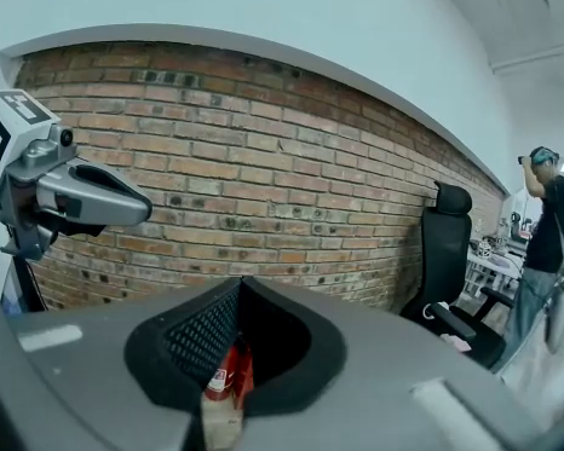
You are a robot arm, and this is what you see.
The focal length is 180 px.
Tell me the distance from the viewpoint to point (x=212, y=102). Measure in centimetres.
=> ~48.1 centimetres
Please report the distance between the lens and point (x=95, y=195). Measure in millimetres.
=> ~101 millimetres
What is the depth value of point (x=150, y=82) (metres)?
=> ~0.381 metres
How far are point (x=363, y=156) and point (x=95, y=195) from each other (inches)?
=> ~34.9 inches
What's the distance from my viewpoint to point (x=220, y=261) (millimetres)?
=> ~660 millimetres
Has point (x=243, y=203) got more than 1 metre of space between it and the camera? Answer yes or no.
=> no
